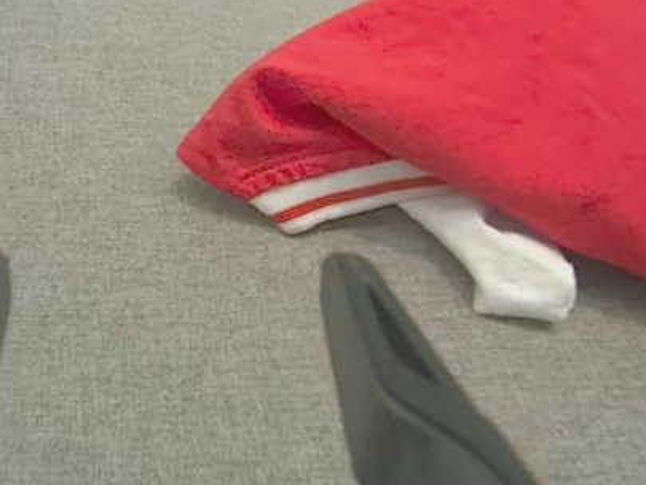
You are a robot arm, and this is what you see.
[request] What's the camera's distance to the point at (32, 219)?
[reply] I'd estimate 211 millimeters.
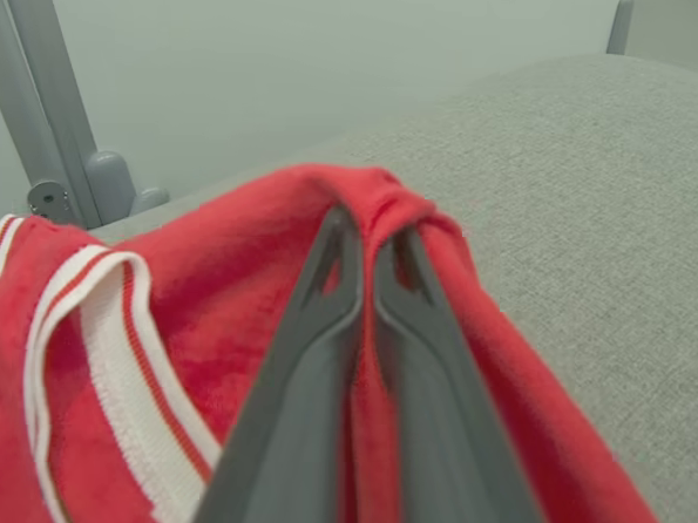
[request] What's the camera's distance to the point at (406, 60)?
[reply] I'd estimate 777 millimeters.
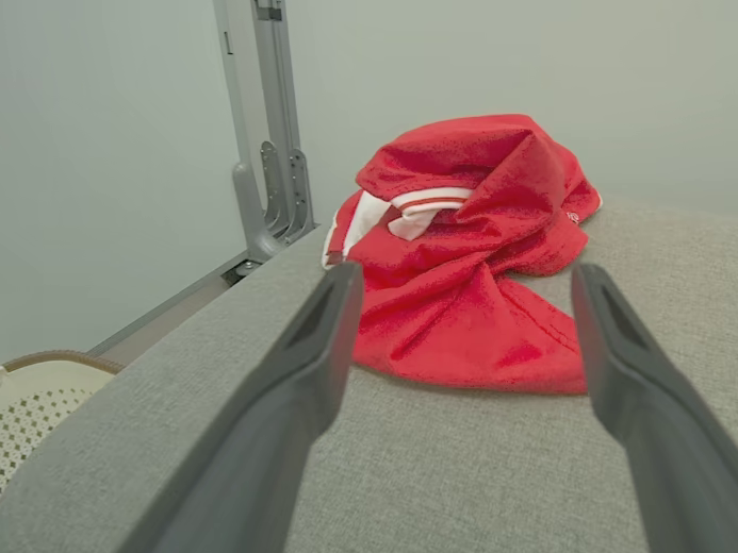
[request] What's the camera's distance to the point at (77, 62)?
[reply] I'd estimate 661 millimeters.
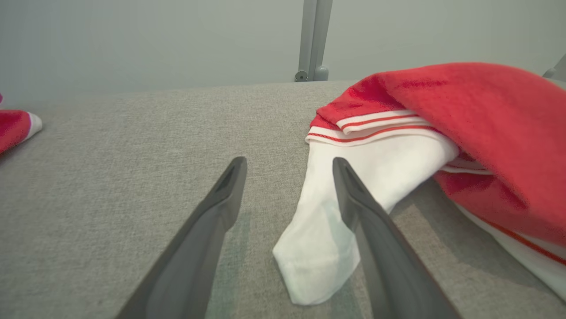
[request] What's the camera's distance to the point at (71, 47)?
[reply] I'd estimate 435 millimeters.
